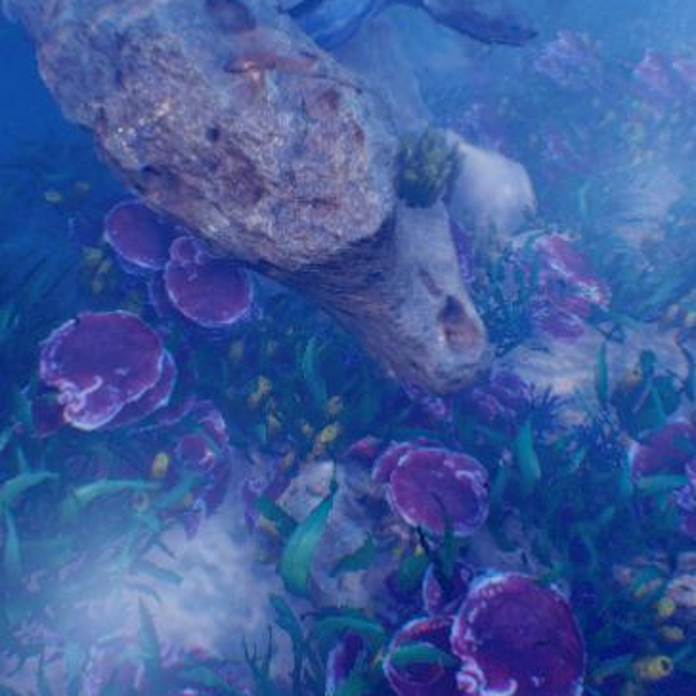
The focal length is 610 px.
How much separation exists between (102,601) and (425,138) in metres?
5.90

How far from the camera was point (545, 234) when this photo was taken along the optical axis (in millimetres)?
7606

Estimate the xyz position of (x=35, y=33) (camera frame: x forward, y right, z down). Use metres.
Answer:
(6.00, -3.38, -3.40)

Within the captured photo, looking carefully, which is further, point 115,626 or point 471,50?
point 471,50

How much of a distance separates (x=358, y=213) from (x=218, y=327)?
2.09 metres

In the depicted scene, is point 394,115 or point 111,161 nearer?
point 111,161

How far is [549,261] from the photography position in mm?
7597

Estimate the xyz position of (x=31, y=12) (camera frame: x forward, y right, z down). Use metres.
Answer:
(6.00, -3.44, -3.65)

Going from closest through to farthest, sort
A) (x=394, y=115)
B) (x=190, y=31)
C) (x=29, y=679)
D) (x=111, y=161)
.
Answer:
(x=29, y=679)
(x=190, y=31)
(x=111, y=161)
(x=394, y=115)

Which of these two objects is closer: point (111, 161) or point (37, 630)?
point (37, 630)

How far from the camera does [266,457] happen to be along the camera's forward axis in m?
5.98

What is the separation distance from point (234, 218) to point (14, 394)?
2.24 meters

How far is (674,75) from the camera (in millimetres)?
8941

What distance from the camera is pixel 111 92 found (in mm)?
5378

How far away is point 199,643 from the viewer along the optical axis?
4.73m

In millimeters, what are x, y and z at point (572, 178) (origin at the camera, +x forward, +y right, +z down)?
(7966, 2902, -2250)

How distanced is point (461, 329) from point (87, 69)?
14.5 ft

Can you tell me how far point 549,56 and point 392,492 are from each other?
26.2 ft

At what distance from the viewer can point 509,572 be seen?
4.56 meters

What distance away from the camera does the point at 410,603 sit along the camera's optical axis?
4.88 m

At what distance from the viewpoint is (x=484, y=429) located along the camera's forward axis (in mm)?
6089

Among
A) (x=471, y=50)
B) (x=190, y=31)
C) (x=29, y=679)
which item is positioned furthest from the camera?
(x=471, y=50)

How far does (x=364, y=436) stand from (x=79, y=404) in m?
2.61
